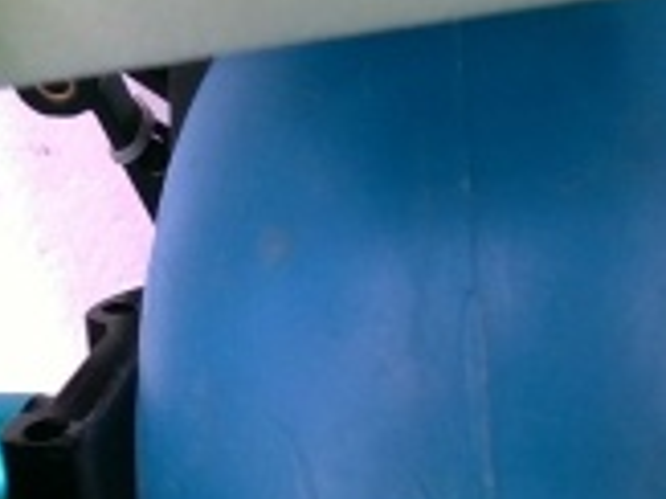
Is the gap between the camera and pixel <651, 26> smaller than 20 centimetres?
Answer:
Yes
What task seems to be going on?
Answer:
unclear; the view is mostly blocked up close
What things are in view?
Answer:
large blue rounded object, black mechanical parts, pale edge at top
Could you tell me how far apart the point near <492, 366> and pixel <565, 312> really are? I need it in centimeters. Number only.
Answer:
0.7
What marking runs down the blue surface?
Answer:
a thin seam-like line
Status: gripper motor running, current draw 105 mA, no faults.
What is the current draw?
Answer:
105 mA
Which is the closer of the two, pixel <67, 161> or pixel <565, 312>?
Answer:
pixel <565, 312>
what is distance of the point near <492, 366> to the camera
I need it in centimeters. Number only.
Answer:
6.6
